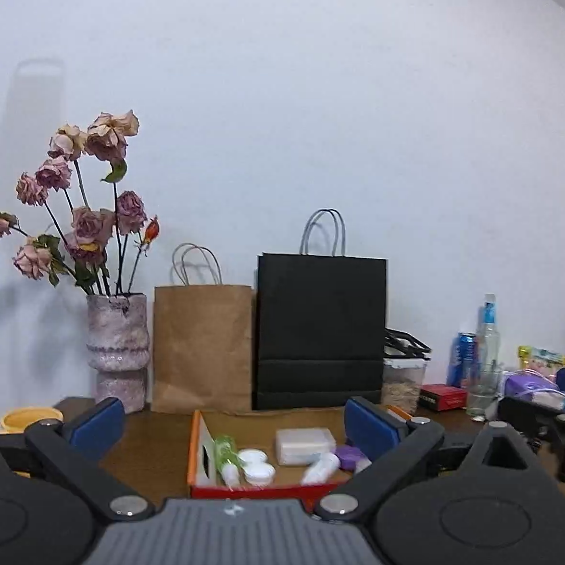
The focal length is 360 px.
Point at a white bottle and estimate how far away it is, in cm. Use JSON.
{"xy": [329, 463], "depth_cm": 44.8}
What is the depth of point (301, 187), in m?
0.747
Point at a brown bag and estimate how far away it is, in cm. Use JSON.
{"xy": [203, 324], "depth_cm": 71.3}
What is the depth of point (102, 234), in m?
0.569
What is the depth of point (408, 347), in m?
0.659
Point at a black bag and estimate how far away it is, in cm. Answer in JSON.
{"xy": [321, 309], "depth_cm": 66.0}
